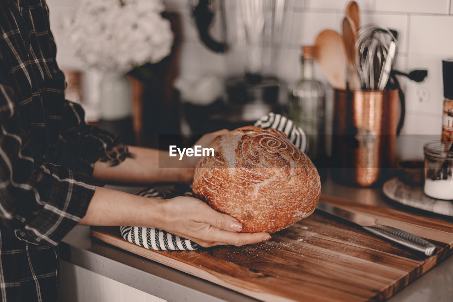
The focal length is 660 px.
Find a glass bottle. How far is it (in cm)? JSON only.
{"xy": [310, 108], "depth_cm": 144.4}
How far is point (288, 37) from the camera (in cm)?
157.8
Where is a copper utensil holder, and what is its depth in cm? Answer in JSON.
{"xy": [363, 135], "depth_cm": 133.6}
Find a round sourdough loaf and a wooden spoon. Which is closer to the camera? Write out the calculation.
Round sourdough loaf: at (258, 179), depth ≈ 108.4 cm
Wooden spoon: at (350, 52), depth ≈ 134.9 cm
Comparison: 108.4 < 134.9
Answer: round sourdough loaf
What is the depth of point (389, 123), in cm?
134.1
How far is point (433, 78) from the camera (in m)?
1.362
